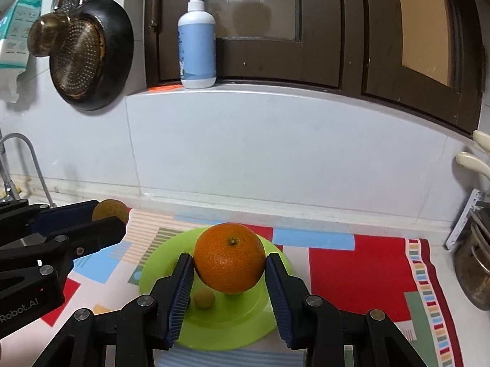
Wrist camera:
toward the large orange at <229, 251>, the camera-relative depth direction for the green plate at <240, 319>: closer
The way the green plate at <240, 319> must go, vertically in the frame, to land at the large orange at <229, 251> is up.
